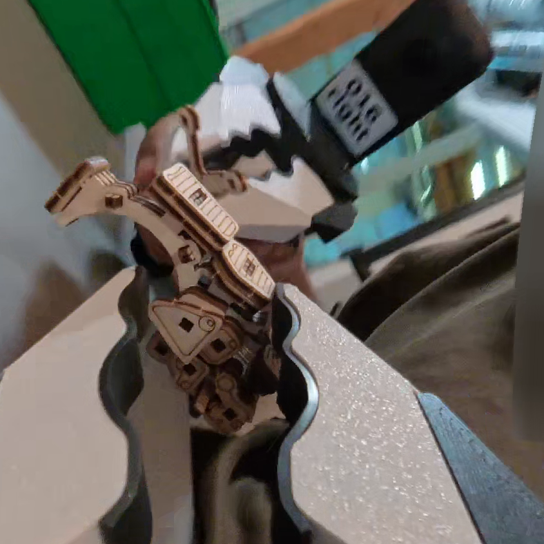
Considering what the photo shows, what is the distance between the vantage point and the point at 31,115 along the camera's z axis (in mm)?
262

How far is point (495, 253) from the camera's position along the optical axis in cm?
36.5

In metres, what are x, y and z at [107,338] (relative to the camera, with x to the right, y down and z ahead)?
(-0.034, 0.014, 0.102)

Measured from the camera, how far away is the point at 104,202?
143 mm

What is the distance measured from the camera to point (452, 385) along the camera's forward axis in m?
0.294

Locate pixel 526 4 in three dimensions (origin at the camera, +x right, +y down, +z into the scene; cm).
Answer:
(147.9, -153.6, 346.9)

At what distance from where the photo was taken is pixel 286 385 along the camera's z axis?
105 mm

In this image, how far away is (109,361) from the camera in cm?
9.5

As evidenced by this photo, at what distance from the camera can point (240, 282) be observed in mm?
130

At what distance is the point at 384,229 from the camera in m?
5.211

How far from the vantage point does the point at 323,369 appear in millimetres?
99
